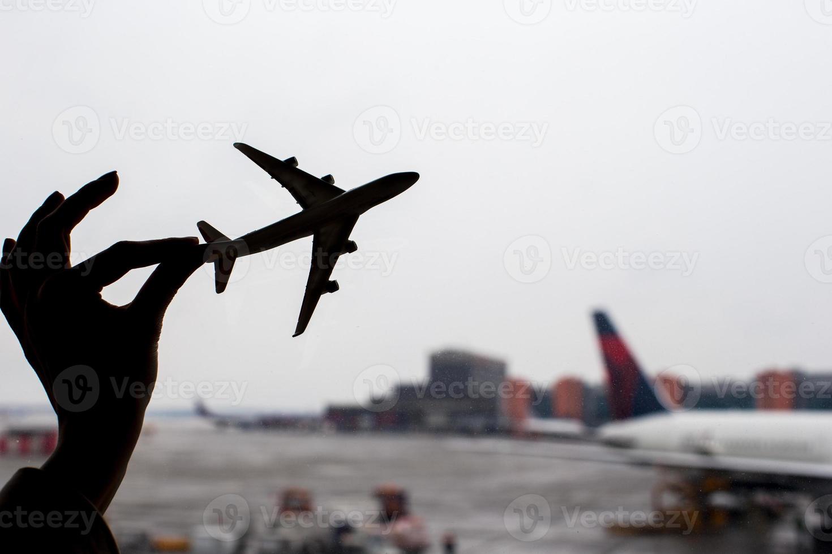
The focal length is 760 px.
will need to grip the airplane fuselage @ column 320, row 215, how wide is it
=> Approx. 14 millimetres
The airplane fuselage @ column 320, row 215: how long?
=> Approx. 135 millimetres
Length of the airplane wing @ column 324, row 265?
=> Approx. 83 millimetres
